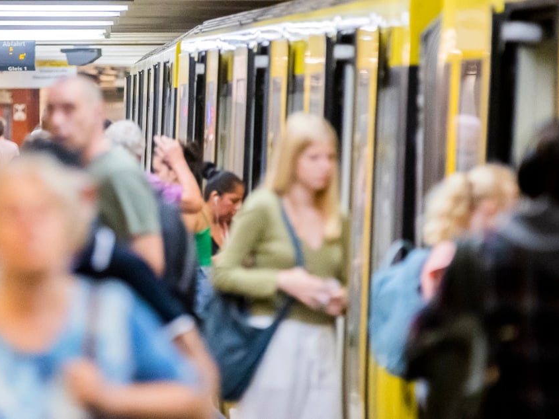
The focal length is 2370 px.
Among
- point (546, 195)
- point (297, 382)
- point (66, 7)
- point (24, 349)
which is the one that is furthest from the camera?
point (66, 7)

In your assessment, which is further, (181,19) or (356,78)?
(181,19)

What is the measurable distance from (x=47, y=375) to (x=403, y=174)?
23.5 feet

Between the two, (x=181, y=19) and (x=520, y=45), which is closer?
(x=520, y=45)

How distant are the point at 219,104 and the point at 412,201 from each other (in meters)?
7.73

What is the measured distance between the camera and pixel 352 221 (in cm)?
1204

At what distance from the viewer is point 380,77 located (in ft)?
38.6

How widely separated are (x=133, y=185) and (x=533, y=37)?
231 centimetres

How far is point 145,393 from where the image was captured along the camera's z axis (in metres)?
4.46

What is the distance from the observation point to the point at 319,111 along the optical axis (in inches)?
521

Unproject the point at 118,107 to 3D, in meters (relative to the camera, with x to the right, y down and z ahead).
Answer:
(-4.05, -2.57, 59.49)

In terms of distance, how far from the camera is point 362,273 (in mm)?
11790

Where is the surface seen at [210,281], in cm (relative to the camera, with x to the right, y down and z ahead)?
(-36, 38, 1238)

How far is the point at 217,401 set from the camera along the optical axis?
584 inches

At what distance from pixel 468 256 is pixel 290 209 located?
288cm

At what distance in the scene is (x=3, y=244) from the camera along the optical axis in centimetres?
441

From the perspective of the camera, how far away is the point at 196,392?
14.9 feet

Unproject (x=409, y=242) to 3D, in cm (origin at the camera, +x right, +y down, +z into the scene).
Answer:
(63, 16, 1139)

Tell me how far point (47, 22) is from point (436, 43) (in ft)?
69.3

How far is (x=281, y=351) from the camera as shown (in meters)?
8.64

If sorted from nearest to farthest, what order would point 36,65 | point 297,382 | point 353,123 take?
point 297,382, point 353,123, point 36,65

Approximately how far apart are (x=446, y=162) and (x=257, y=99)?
6496 mm

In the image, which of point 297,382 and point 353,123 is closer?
point 297,382
